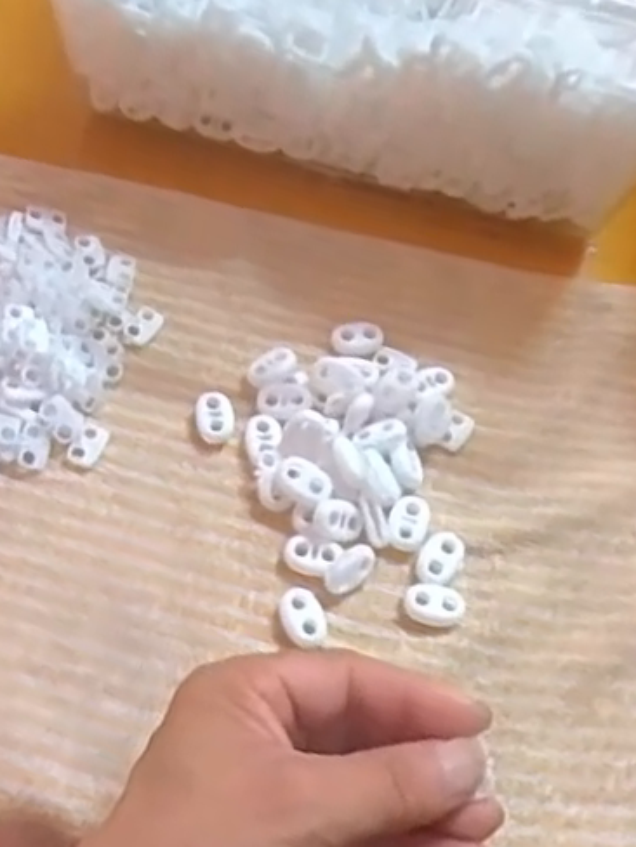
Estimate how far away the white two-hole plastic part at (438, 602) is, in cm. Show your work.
Opposite edges: (402, 600), (465, 612)
Physical size ~ 2.4 cm
Size in the image = sqrt((465 - 402)**2 + (612 - 600)**2) = 64 px
Focal length ~ 980 px
Depth = focal length * physical size / size in the image = 980 * 2.4 / 64 = 36.8 cm
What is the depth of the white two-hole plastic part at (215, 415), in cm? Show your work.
Opposite edges: (214, 391), (214, 445)
Physical size ~ 2.2 cm
Size in the image = 445 - 391 = 54 px
Depth = focal length * physical size / size in the image = 980 * 2.2 / 54 = 39.9 cm
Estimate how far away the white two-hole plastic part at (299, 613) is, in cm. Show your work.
Opposite edges: (302, 587), (302, 647)
Physical size ~ 2.2 cm
Size in the image = 647 - 587 = 60 px
Depth = focal length * physical size / size in the image = 980 * 2.2 / 60 = 35.9 cm
